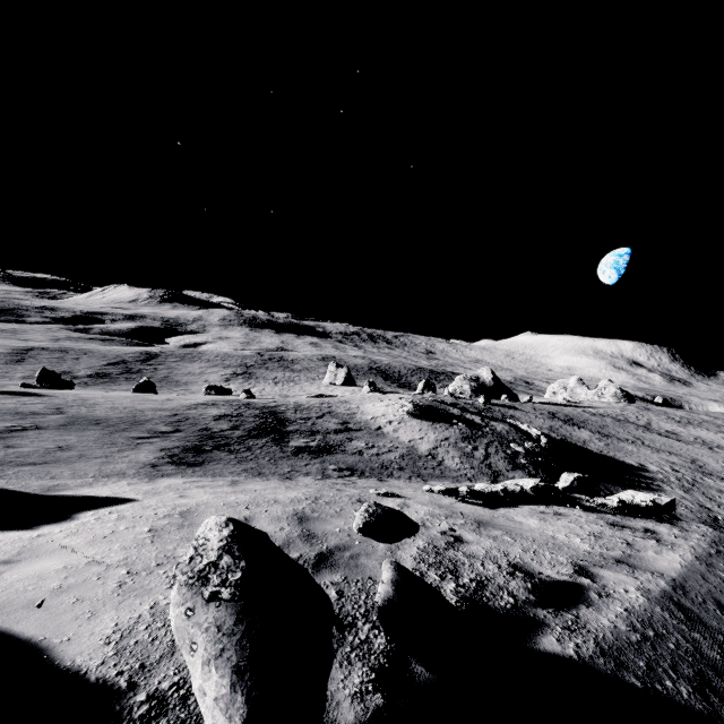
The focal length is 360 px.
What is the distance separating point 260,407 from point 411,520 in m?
22.4

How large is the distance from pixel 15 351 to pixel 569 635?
81.2 meters

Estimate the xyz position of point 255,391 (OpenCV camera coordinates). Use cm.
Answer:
(-1686, 473, 5709)

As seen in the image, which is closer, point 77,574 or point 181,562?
point 181,562

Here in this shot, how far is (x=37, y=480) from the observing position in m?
8.70

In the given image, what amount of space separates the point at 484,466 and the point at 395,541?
1971 cm

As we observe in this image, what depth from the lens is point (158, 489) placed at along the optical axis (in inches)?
336

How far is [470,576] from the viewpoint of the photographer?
543cm

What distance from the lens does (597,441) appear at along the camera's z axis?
40844 mm

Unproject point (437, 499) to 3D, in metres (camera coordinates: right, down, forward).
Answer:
(2.23, 4.07, 10.72)

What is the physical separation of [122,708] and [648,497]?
37.1 ft

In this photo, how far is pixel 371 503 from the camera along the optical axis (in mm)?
5422

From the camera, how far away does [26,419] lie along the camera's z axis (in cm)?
1430

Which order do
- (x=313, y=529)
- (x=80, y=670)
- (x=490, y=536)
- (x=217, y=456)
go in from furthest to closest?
(x=217, y=456) > (x=490, y=536) > (x=313, y=529) > (x=80, y=670)

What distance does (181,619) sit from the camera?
2770 millimetres

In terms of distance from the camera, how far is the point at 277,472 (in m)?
13.1

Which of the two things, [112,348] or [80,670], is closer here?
[80,670]

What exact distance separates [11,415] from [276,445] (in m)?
10.5

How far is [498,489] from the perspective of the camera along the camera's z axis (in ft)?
34.7

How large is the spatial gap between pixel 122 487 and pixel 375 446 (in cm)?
1450

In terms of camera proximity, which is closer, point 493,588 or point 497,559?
point 493,588

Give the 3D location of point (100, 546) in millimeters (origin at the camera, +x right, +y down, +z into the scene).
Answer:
(-3654, 2581, 5051)

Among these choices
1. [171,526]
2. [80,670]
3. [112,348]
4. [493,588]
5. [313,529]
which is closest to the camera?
[80,670]
